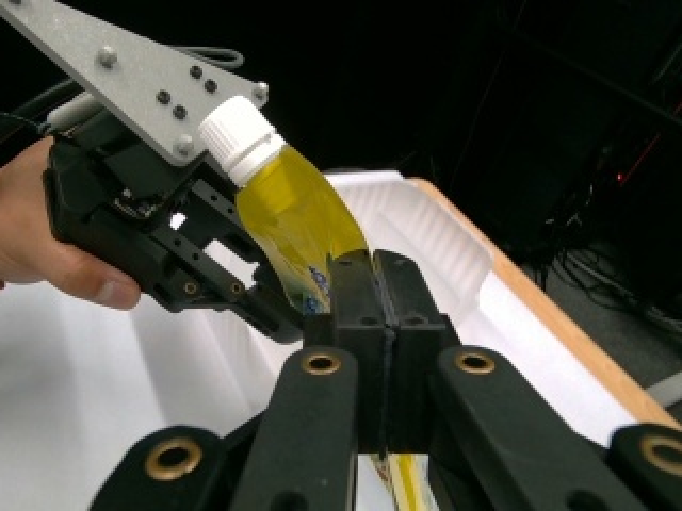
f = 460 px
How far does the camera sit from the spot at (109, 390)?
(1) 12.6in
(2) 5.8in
1
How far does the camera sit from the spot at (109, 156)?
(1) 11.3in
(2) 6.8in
2
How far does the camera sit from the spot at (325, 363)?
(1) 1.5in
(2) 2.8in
2
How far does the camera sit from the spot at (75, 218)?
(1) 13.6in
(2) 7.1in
2
